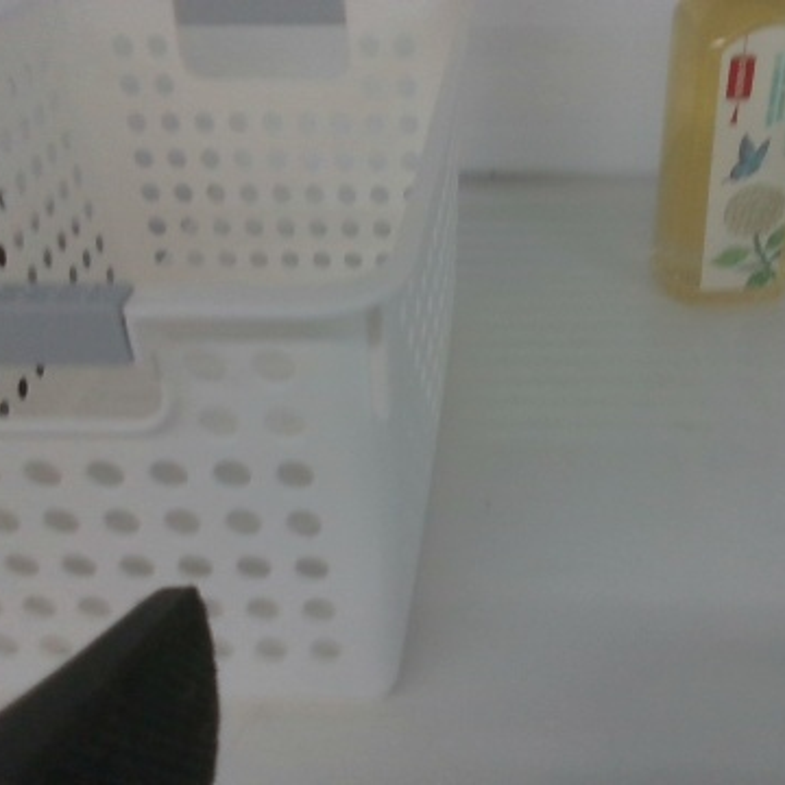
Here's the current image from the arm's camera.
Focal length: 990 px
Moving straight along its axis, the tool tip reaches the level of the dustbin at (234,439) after 9.9cm.
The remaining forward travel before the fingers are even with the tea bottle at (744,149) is 34.4cm.
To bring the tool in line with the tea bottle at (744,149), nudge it right.
